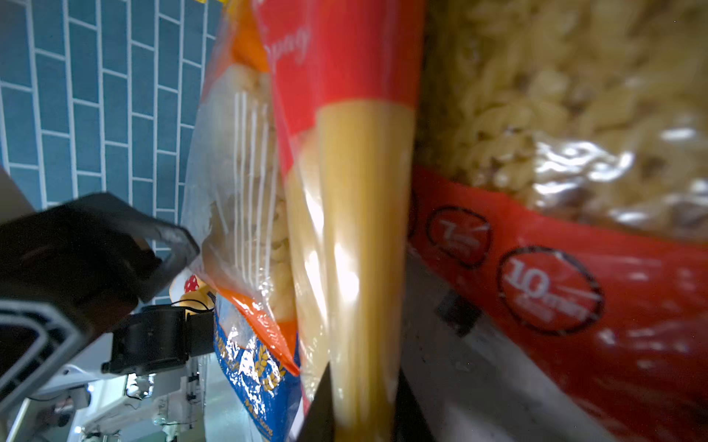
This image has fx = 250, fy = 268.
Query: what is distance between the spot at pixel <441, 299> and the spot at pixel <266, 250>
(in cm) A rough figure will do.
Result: 9 cm.
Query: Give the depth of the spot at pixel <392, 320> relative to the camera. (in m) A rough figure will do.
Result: 0.06 m.
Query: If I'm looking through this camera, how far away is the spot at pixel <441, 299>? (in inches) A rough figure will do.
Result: 4 in.
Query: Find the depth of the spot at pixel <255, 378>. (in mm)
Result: 192 mm.
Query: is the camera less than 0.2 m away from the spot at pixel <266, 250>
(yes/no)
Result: Yes.
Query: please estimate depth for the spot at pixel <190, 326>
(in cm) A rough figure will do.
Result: 38 cm.
